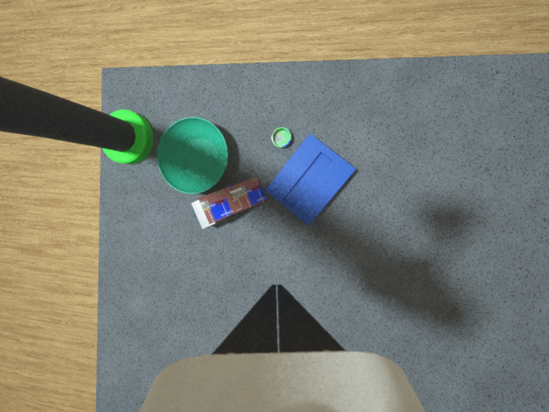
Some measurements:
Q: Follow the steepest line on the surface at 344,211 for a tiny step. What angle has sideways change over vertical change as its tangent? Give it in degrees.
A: approx. 90°
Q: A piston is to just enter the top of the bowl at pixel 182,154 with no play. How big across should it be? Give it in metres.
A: approx. 0.115 metres
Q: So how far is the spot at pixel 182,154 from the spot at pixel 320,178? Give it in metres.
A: approx. 0.232 metres
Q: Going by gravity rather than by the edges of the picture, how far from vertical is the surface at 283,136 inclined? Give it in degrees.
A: approx. 89°
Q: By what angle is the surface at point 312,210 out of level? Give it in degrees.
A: approx. 0°
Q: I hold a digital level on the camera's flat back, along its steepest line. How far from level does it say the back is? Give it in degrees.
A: approx. 10°
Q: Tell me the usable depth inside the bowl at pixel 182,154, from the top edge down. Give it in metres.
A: approx. 0.027 metres
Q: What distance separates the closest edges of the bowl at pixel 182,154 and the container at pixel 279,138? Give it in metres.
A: approx. 0.069 metres
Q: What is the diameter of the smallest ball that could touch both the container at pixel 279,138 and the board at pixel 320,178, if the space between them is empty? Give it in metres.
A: approx. 0.017 metres
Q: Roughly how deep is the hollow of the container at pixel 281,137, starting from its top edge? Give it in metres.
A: approx. 0.009 metres
